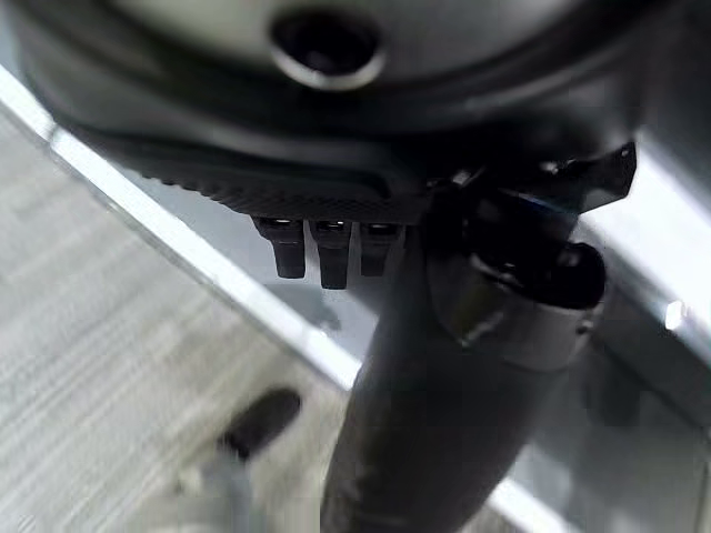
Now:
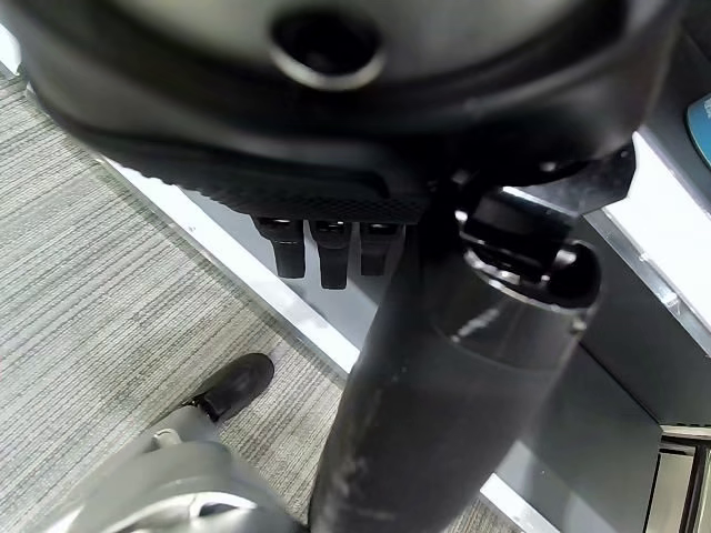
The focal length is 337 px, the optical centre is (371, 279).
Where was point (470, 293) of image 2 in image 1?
on the gripper
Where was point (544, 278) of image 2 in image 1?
on the gripper
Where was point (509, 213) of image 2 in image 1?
on the gripper
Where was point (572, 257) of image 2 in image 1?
on the gripper
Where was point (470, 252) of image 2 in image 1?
on the gripper
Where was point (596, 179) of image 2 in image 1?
on the gripper
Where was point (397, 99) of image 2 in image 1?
on the gripper
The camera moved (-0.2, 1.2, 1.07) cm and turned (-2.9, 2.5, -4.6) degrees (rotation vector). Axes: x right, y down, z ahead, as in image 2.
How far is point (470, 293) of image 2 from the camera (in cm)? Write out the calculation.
In image 1: it moves with the camera, so can't triangulate
Estimated depth ≈ 5.9 cm
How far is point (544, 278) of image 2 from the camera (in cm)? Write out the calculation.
In image 1: it moves with the camera, so can't triangulate
Estimated depth ≈ 6.1 cm
